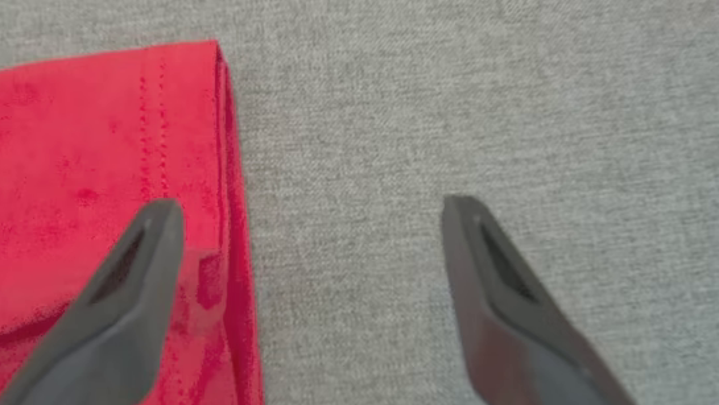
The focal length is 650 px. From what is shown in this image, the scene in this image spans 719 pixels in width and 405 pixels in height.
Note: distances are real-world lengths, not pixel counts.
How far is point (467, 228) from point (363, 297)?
60mm

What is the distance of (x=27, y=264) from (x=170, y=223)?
6.2 cm

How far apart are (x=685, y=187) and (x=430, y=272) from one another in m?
0.07

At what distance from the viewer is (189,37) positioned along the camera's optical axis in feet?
0.54

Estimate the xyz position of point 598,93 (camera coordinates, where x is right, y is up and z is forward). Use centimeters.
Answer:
(6.0, 2.8, 17.1)

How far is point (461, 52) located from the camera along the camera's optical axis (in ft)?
0.56

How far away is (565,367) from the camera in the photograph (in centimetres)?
7.9

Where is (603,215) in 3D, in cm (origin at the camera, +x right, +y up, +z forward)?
(5.8, -0.3, 16.5)

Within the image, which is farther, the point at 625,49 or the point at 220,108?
the point at 625,49

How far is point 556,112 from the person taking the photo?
16.9 centimetres

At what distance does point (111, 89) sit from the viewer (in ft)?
0.47

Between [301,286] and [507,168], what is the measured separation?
0.06 meters

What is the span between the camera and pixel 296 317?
6.00 inches

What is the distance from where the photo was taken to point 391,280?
0.16m

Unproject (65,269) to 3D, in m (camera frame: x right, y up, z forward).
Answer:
(-0.064, -0.015, 0.136)

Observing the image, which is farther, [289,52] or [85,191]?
[289,52]

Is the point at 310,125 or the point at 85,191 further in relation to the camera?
the point at 310,125

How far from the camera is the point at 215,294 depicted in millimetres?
143

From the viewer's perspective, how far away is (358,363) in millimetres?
152

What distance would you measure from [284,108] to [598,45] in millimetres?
84

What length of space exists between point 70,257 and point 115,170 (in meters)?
0.02
